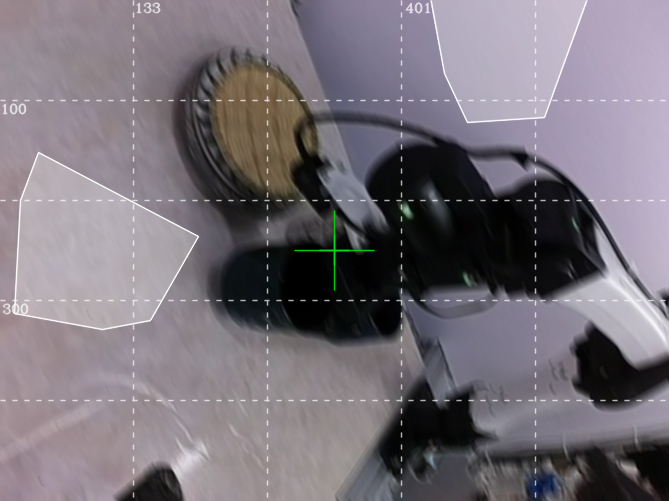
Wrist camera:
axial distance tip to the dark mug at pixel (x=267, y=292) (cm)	28.4
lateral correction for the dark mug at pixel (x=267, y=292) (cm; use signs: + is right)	-9.2
